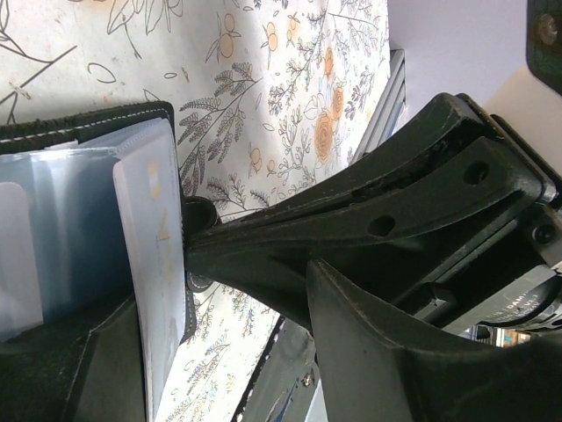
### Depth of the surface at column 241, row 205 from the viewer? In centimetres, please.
20.5 cm

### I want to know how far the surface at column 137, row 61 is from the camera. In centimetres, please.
13.1 cm

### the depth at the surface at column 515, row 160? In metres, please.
0.121 m

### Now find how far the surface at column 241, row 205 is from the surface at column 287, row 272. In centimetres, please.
6.4 cm

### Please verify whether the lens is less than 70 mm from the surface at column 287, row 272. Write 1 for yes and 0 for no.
0

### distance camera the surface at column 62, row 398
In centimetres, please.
5.4 cm

